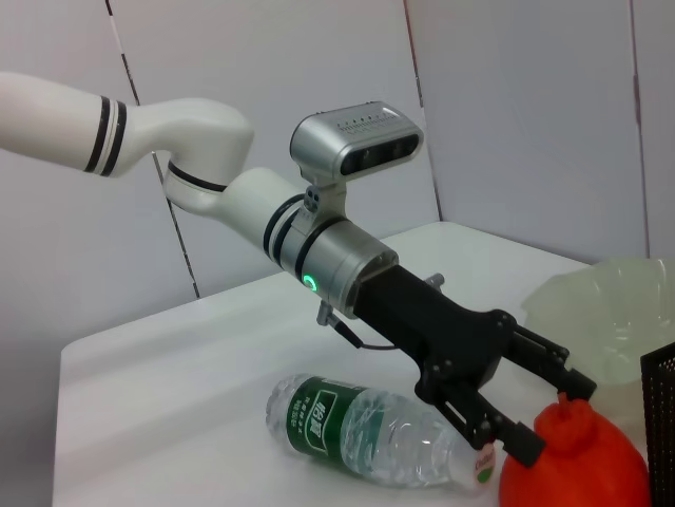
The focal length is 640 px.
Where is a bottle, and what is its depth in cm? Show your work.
Location: (370, 433)
Edge pixels: (363, 479), (385, 391)
Span in the image = sqrt((385 - 363)^2 + (479 - 391)^2) = 91 px
Physical span: about 6.3 cm
Depth = focal length * physical span / span in the image = 640 * 6.3 / 91 = 44.3 cm
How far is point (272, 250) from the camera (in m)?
0.474
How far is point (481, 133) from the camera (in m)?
0.870
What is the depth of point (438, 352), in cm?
38.6
